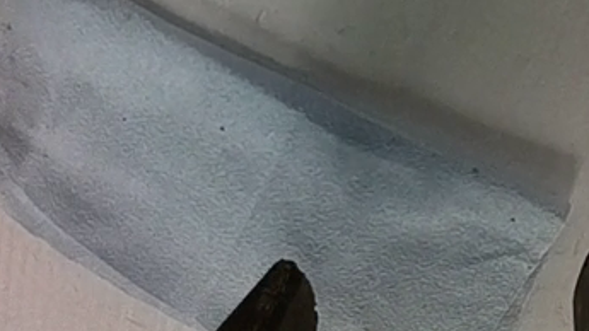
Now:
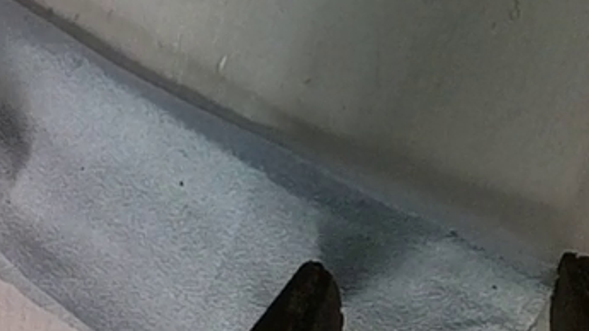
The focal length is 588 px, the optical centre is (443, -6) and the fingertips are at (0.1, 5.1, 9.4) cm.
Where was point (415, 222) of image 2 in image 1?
[440, 159]
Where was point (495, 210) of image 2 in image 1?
[511, 147]
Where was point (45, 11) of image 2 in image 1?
out of view
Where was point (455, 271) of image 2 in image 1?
[475, 208]
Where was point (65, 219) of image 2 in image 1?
[103, 169]
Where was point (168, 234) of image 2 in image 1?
[205, 178]
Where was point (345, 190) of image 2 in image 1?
[377, 129]
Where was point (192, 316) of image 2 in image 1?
[224, 258]
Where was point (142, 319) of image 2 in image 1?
[174, 265]
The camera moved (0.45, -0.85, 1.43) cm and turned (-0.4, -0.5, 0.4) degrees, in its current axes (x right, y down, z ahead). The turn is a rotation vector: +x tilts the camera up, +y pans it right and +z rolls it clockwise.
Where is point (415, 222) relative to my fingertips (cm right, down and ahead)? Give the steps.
Match in image 1: (440, 159)
Lens distortion: too large to triangulate
Depth: about 9.8 cm
Right of the camera: about -0.5 cm
Down from the camera: about 4.0 cm
From the fingertips = (right, down, depth) - fingertips = (-0.5, 4.0, 9.8) - (0.1, 5.1, 9.4) = (-0.6, -1.1, 0.4) cm
Would closing now pinch that exact spot? maybe
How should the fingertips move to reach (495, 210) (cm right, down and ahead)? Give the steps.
Match in image 1: (511, 147)
Lens distortion: too large to triangulate
Depth: about 9.7 cm
Right of the camera: about 0.9 cm
Down from the camera: about 3.8 cm
From the fingertips = (right, down, depth) - fingertips = (0.9, 3.8, 9.7) - (0.1, 5.1, 9.4) = (0.8, -1.3, 0.3) cm
Would closing now pinch that exact spot? maybe
